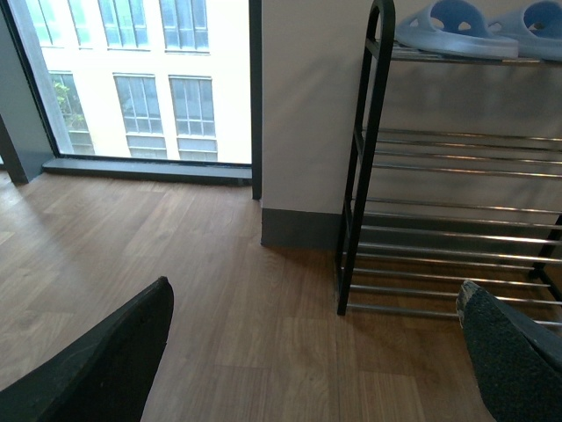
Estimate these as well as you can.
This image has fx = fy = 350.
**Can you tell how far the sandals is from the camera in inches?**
18.3

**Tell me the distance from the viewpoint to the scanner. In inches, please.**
Not in this picture.

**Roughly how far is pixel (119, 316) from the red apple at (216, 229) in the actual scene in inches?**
Not in the image.

